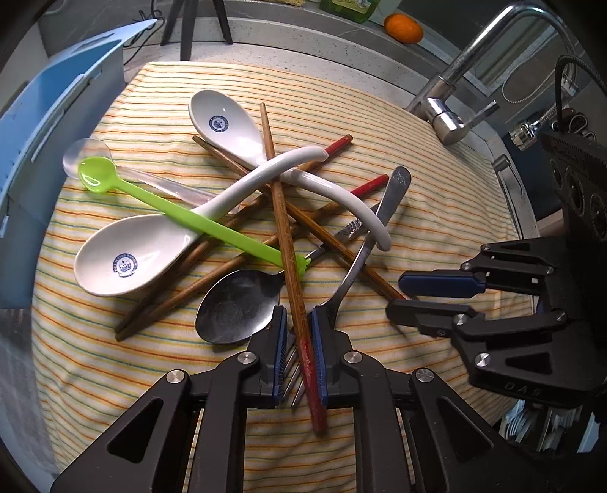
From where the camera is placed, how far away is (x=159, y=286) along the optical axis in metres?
0.108

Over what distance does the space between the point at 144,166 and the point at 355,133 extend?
0.572 ft

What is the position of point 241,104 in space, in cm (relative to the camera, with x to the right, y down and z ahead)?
(-4.8, -12.4, 16.2)

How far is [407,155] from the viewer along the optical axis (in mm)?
199

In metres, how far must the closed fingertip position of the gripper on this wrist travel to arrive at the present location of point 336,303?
0.022

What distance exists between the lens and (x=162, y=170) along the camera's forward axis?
0.128 meters

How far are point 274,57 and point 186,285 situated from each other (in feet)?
1.145

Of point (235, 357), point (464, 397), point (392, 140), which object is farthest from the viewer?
point (392, 140)

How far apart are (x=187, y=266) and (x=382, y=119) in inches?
9.12

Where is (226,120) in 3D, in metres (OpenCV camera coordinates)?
(-0.050, -0.091, 0.137)

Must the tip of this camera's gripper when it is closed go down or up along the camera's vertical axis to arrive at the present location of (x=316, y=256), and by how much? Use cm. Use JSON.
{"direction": "up", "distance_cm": 3.2}

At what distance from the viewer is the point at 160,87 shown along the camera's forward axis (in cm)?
14.6

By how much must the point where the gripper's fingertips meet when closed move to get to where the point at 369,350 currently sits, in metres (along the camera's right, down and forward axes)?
(0.044, 0.026, 0.000)

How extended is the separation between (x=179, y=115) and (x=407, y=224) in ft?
0.661

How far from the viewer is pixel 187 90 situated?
0.503 feet

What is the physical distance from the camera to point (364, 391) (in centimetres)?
6.3

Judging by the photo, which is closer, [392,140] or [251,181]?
[251,181]

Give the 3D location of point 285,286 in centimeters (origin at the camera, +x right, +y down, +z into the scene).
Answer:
(-0.8, 1.9, 12.9)

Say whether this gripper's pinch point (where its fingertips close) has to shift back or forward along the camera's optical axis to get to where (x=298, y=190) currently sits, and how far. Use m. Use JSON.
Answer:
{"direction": "forward", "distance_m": 0.020}

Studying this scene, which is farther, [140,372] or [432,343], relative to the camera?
[432,343]

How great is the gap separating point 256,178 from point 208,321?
0.080 meters

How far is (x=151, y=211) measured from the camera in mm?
119

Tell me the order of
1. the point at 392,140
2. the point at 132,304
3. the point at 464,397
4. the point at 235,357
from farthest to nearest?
1. the point at 392,140
2. the point at 464,397
3. the point at 132,304
4. the point at 235,357

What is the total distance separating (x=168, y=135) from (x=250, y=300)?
0.132m

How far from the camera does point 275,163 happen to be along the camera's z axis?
4.87 inches

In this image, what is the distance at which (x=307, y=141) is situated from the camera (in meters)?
0.168

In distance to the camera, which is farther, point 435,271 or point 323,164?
point 323,164
